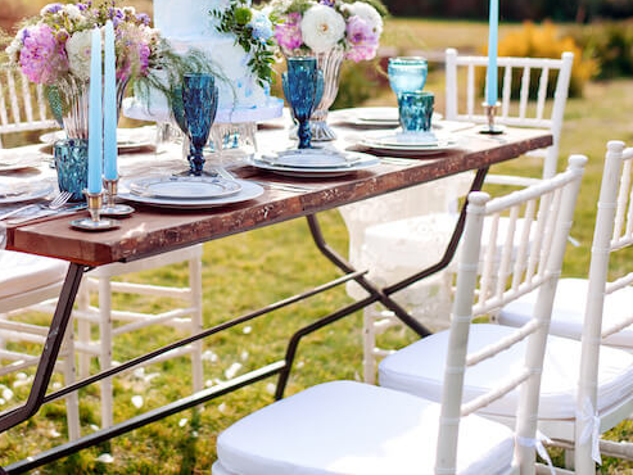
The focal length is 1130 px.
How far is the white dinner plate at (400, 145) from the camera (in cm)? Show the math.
Edge pixels: (356, 143), (457, 143)
Real size ≈ 26.4 cm
Apparent size = 457 − 356 = 101 px
Depth = focal length × real size / apparent size = 1130 × 26.4 / 101 = 295.4 cm
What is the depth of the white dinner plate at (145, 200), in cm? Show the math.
Edge pixels: (120, 200), (264, 191)
Real size ≈ 29.8 cm
Apparent size = √((264 − 120)² + (200 − 191)²) = 144 px
Depth = focal length × real size / apparent size = 1130 × 29.8 / 144 = 233.8 cm
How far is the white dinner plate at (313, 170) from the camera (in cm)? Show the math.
Edge pixels: (249, 165), (377, 164)
Real size ≈ 30.3 cm
Apparent size = √((377 − 249)² + (165 − 164)²) = 128 px
Depth = focal length × real size / apparent size = 1130 × 30.3 / 128 = 267.5 cm
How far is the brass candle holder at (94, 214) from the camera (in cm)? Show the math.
Edge pixels: (69, 226), (118, 226)
Real size ≈ 9.2 cm
Apparent size = 118 − 69 = 49 px
Depth = focal length × real size / apparent size = 1130 × 9.2 / 49 = 212.2 cm
